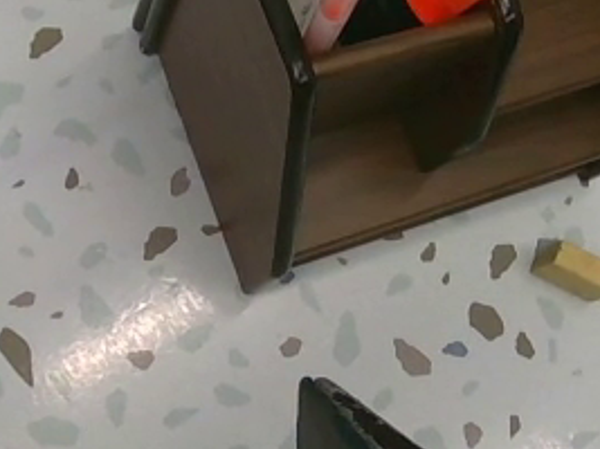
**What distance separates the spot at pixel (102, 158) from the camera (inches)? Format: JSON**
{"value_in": 15.2}

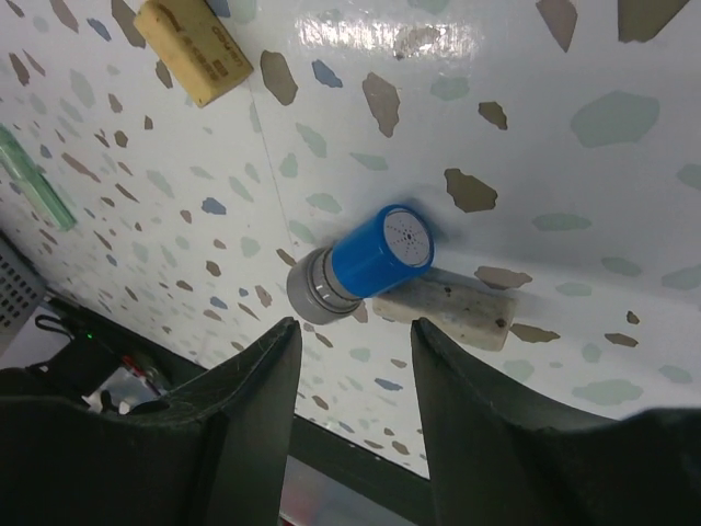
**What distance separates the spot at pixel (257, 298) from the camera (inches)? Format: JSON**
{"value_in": 10.8}

